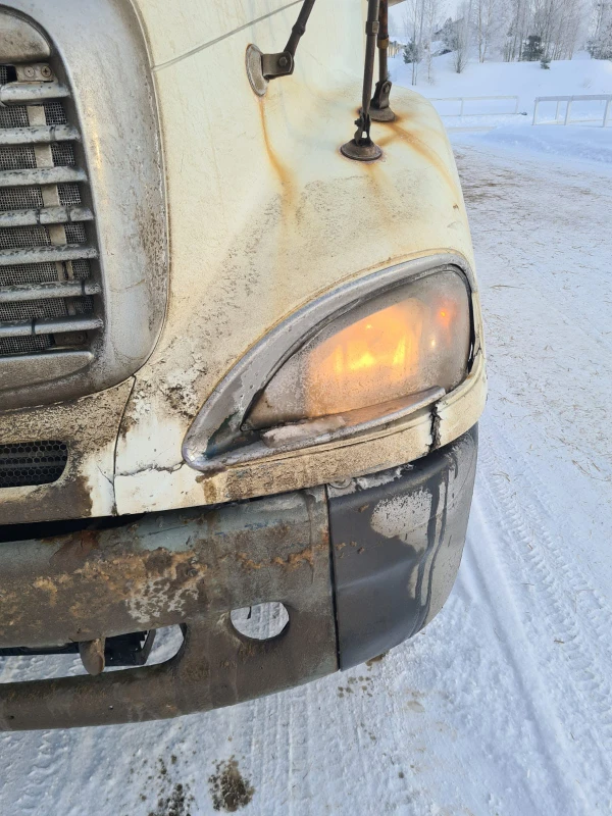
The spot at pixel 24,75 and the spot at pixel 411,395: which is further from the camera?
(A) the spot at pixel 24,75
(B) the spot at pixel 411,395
(B) the spot at pixel 411,395
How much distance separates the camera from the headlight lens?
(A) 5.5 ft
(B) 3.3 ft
(A) 5.5 ft
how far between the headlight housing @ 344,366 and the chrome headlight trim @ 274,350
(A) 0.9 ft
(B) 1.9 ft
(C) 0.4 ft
(C) 0.4 ft
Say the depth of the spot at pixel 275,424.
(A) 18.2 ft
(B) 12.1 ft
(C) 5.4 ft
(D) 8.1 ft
(C) 5.4 ft
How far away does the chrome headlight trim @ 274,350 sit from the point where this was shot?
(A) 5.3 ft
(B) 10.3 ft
(A) 5.3 ft
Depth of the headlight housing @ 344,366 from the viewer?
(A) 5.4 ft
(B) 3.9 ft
(A) 5.4 ft
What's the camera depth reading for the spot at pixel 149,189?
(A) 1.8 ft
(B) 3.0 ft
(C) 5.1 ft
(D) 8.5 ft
(C) 5.1 ft
